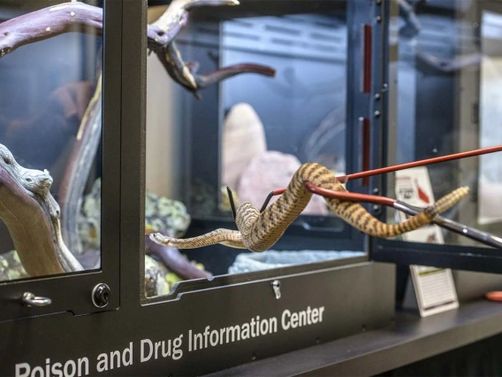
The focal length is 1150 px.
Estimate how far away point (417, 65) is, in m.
2.665
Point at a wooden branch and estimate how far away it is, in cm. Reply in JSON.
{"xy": [79, 168], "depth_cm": 199.7}
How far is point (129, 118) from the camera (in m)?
1.865
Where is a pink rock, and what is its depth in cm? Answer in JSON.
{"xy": [272, 180], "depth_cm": 265.2}
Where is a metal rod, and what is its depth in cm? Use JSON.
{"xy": [400, 166], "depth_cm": 170.1}
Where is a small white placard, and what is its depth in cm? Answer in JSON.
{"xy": [424, 276], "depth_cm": 260.7}
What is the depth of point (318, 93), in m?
2.679
